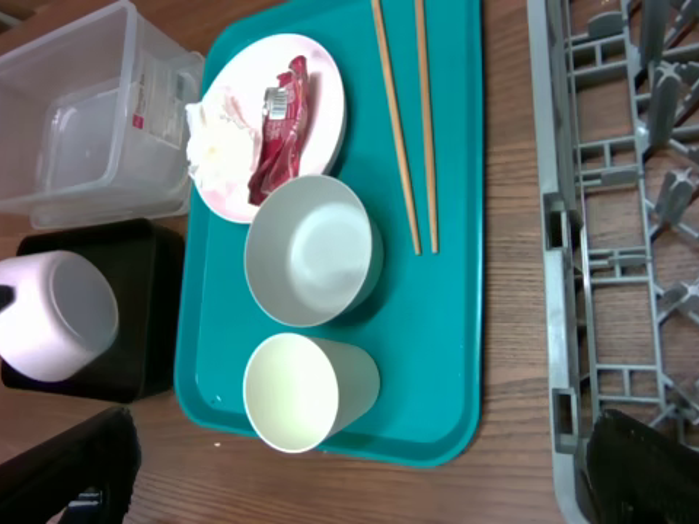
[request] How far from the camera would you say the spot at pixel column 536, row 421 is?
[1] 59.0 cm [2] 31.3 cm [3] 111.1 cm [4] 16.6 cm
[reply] 2
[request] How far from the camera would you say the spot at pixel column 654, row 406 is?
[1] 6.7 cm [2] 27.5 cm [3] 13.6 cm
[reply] 2
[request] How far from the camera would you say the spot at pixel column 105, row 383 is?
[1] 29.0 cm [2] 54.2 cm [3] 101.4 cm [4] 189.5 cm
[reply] 2
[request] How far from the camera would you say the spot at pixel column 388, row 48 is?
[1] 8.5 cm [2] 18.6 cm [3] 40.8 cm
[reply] 3
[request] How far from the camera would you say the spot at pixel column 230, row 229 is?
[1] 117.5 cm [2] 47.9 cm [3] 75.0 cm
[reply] 2
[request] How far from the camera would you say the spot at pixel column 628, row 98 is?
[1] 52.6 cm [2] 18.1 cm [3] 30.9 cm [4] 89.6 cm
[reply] 3
